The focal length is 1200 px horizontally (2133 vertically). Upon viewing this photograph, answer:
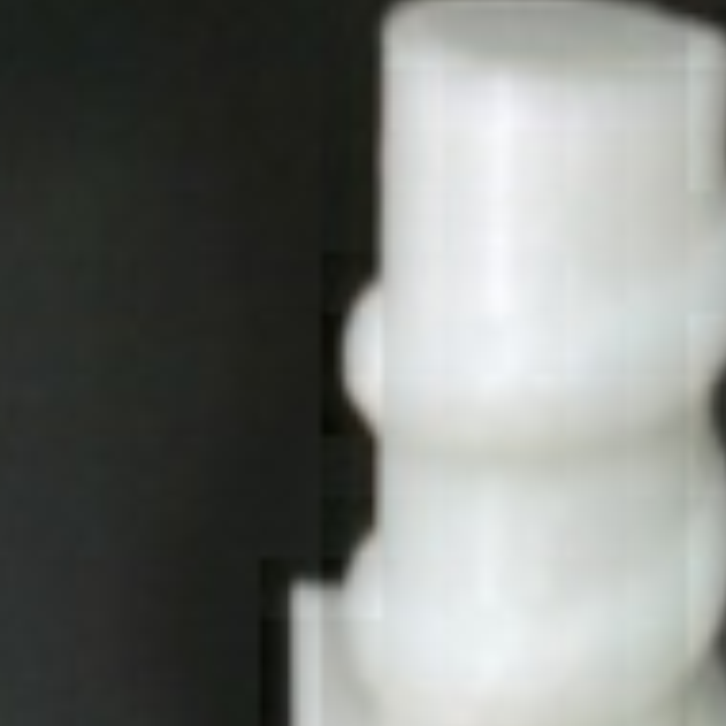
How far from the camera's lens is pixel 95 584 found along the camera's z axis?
0.291 feet

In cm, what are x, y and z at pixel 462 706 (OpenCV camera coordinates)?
(0.5, 1.1, 6.6)

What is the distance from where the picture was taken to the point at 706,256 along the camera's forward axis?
0.067m

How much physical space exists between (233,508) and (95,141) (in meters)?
0.017

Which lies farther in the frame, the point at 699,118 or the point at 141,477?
the point at 141,477

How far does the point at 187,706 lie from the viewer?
91 millimetres

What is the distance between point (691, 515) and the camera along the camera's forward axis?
0.221 feet

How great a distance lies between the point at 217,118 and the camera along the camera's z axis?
85 mm

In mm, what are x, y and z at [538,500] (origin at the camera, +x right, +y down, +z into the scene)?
(10, 4, 65)

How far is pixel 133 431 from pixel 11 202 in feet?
0.039

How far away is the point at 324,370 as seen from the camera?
3.51 inches

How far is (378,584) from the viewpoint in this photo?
0.071m

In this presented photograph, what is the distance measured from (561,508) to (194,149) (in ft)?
0.107

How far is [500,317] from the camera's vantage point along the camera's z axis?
6.5 centimetres

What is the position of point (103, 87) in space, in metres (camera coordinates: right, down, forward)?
(-0.017, -0.010, 0.084)

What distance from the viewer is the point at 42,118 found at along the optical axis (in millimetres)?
84

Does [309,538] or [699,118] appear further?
[309,538]
